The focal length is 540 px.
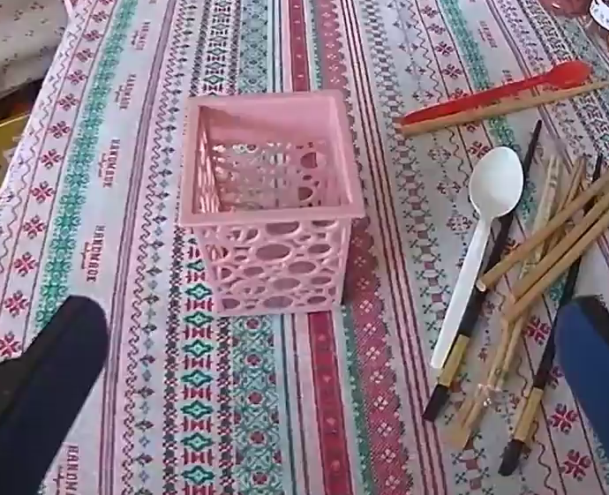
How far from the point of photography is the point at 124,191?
35.1cm

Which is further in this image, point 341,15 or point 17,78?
point 17,78

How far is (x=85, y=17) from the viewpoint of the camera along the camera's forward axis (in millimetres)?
450

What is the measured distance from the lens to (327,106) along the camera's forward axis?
0.864 ft

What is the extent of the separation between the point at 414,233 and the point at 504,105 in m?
0.14

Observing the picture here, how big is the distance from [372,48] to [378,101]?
6.4 cm

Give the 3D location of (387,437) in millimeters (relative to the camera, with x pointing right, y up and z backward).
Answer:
(42, -100, -270)

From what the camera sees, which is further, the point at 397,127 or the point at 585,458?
the point at 397,127

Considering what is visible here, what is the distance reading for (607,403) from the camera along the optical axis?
3.29 inches

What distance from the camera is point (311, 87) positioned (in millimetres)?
406

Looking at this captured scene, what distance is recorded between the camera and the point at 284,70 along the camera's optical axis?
0.41 metres

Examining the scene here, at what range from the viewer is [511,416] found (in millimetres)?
272

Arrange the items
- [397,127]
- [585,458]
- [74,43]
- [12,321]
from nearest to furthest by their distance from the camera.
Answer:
[585,458]
[12,321]
[397,127]
[74,43]

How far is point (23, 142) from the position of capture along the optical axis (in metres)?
0.38

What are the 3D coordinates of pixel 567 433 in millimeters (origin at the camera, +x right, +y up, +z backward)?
(141, -109, -263)

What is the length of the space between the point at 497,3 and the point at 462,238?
0.944 ft

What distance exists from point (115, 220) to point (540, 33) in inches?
16.15

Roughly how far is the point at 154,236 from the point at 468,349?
0.658 ft

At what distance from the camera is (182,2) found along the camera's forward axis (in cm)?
46.1

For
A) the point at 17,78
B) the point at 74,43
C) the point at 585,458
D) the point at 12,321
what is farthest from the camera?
the point at 17,78

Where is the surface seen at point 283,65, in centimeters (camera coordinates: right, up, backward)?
(-1.7, 14.5, -41.7)

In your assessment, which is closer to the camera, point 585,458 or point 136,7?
point 585,458

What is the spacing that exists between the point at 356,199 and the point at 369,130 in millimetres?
172
